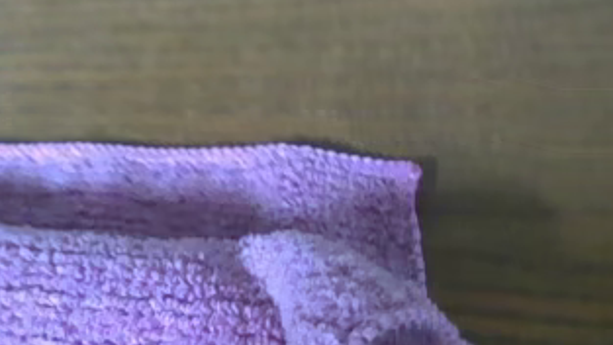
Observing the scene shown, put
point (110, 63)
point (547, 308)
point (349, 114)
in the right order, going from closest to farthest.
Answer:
point (547, 308)
point (349, 114)
point (110, 63)

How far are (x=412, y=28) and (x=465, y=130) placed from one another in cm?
3.0

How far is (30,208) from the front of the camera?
0.16 meters

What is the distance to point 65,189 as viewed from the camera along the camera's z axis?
0.513ft

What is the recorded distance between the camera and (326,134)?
0.493 ft

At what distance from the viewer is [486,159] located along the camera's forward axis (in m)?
0.14

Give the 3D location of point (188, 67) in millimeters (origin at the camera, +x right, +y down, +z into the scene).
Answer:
(-31, -27, 167)

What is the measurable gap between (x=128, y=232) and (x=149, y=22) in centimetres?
6.1

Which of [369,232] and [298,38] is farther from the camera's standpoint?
[298,38]

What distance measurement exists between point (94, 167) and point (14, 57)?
0.05m

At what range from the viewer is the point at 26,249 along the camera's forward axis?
0.14 meters

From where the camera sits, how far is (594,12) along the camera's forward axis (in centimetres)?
14.5

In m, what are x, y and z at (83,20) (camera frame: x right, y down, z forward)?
(-0.064, -0.043, 0.181)

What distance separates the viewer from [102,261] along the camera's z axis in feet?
0.45

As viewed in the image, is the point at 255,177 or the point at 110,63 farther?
the point at 110,63

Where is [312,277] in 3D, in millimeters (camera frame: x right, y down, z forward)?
(1, 18, 112)

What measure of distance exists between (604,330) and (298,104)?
82 mm

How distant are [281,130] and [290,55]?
21mm

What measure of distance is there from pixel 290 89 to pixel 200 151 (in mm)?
27

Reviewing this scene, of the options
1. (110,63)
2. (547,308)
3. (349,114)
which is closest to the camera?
(547,308)

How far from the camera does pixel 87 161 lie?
15.8cm

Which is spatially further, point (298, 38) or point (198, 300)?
point (298, 38)

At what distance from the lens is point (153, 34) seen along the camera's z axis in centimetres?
17.3
